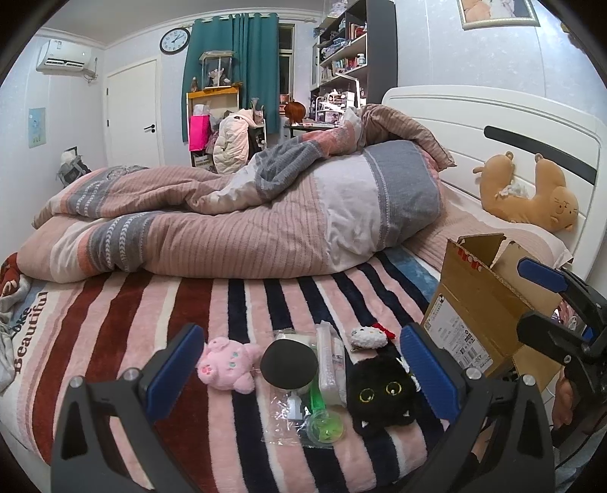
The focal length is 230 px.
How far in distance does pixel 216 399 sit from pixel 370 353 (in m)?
0.227

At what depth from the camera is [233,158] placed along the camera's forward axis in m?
1.747

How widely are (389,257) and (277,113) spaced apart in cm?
266.7

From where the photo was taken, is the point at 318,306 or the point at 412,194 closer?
the point at 318,306

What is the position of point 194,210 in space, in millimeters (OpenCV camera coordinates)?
(-278, -118, 547)

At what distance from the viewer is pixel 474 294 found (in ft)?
0.704

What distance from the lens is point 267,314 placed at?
1.250ft

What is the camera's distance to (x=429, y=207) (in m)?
0.500

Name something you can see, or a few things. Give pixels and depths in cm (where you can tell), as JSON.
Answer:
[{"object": "black cat plush", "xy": [381, 392], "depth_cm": 21.5}, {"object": "green ball", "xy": [325, 424], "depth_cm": 21.5}, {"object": "black round puff", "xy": [288, 364], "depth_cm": 25.0}, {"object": "tan plush", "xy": [530, 197]}, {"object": "pink plush pig", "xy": [226, 362], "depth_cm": 25.8}, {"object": "red bow", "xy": [388, 333], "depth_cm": 32.0}]

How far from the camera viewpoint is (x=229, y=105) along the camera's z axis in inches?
89.83

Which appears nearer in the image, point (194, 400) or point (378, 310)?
point (194, 400)

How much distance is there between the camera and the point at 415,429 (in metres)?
0.202

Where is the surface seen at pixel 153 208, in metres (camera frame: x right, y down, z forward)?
(-0.384, -0.123, 0.501)

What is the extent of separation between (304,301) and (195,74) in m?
3.002

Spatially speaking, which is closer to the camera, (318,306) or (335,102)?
(318,306)

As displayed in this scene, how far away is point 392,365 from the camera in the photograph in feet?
0.803

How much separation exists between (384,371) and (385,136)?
74.0 cm

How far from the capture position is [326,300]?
415 mm
